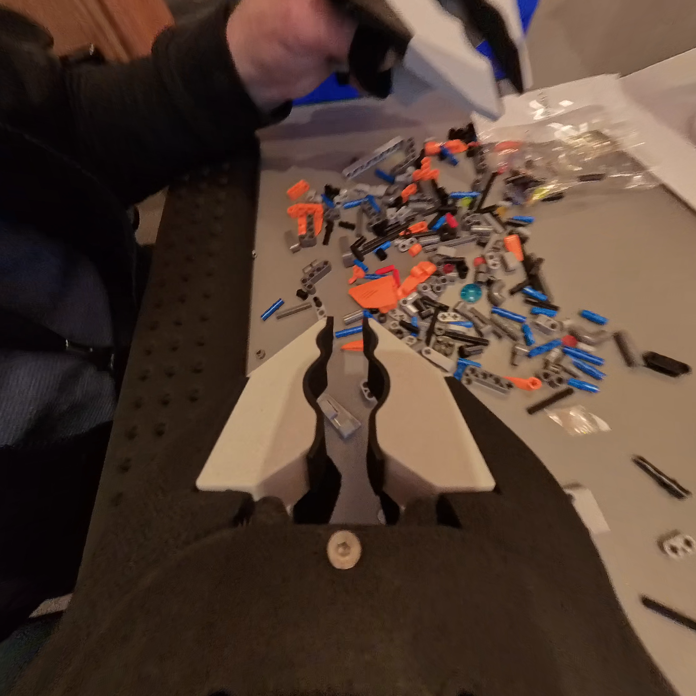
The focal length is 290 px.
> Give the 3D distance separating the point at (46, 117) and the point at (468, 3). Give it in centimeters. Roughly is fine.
It's about 35cm.
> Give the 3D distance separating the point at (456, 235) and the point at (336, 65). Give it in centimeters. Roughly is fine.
It's about 16cm.
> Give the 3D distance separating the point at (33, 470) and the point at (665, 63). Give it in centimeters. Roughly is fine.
It's about 60cm.
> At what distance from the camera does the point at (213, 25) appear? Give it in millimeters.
The depth is 225mm.
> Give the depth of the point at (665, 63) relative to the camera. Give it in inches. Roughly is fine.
Maybe 11in.
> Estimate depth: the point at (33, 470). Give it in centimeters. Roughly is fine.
The point at (33, 470) sits about 18cm away.
